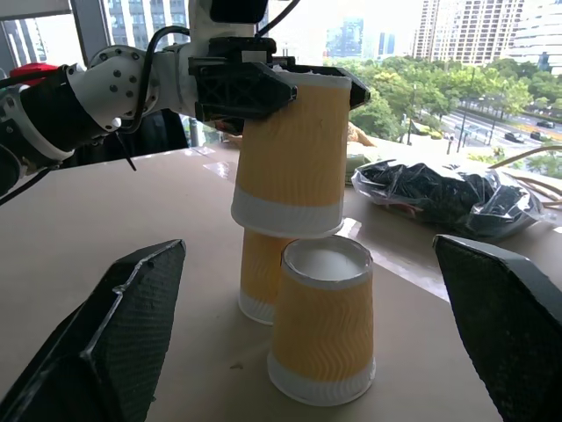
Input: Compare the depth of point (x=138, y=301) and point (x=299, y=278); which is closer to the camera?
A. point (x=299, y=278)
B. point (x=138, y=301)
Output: B
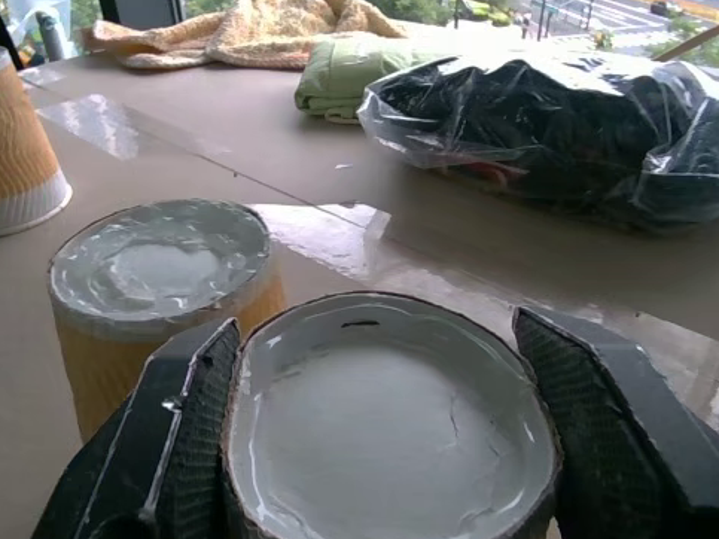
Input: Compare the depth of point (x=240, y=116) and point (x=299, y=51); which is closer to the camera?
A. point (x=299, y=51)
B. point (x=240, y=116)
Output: B
